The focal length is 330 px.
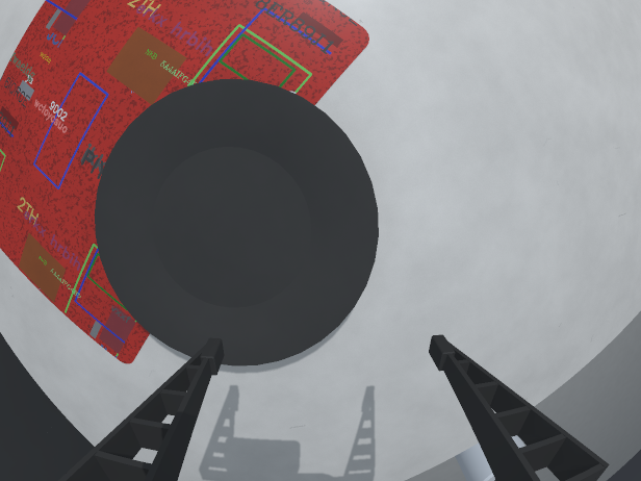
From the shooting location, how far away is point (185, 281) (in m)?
0.215

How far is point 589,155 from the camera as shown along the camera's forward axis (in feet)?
0.706

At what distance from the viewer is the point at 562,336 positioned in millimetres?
256

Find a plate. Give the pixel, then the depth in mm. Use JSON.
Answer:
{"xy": [236, 221], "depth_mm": 208}

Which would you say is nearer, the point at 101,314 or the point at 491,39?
the point at 491,39

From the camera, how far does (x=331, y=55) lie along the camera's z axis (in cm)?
19.0

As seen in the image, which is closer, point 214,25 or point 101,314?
point 214,25

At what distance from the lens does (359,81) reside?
196 mm

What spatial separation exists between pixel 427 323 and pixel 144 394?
0.252m

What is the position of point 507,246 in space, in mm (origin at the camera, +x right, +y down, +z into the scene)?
(147, 4, 228)

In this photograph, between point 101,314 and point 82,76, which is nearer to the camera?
point 82,76

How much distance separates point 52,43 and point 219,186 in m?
0.200

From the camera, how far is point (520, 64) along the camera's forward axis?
0.196 m

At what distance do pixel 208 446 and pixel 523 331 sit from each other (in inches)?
12.38

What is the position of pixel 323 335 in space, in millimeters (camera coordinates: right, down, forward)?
(2, 65, 217)

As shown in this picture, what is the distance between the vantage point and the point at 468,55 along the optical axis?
0.635ft

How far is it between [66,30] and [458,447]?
1.757ft

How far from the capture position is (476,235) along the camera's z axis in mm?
225
